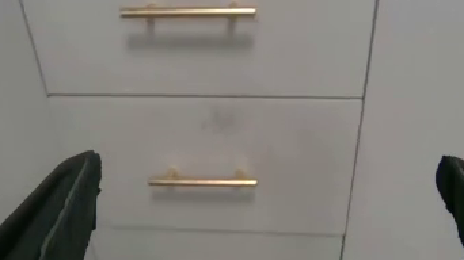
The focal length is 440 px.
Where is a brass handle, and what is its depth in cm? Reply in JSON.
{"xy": [170, 179], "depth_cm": 68.0}
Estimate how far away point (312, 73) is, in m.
0.570
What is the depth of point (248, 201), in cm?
70.2
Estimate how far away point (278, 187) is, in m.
0.683
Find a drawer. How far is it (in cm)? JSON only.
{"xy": [291, 52], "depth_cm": 55.4}
